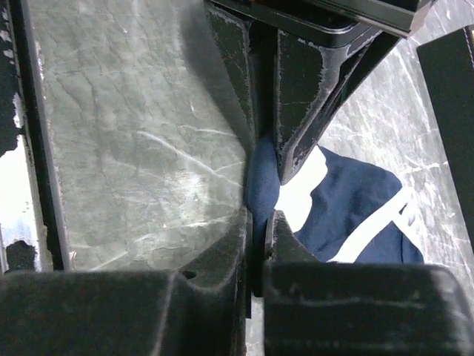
Check whether the cloth at (345, 204) sits less than 0.089 m away from the jaw tips.
yes
